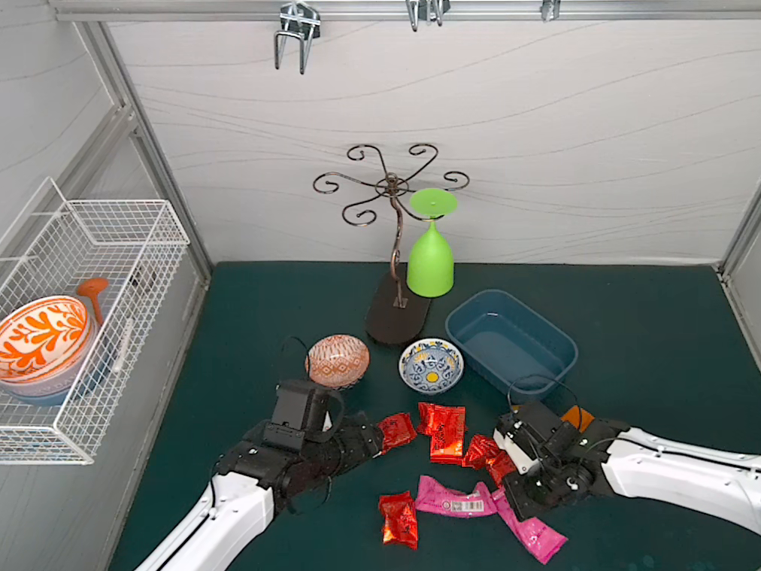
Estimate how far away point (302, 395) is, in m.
0.650
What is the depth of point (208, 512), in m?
0.520
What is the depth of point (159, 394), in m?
1.085
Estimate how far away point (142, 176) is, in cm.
103.1
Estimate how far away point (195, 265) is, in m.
1.224
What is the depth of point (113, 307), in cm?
64.4
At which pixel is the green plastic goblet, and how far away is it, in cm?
(429, 268), 92.6 cm
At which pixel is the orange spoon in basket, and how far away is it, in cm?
(93, 287), 76.3 cm
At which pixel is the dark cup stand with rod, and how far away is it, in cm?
(396, 317), 113.8 cm
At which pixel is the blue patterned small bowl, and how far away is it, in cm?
(426, 364), 106.6 cm
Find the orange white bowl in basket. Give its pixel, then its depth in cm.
(32, 351), 65.0 cm
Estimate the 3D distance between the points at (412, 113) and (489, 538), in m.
0.729
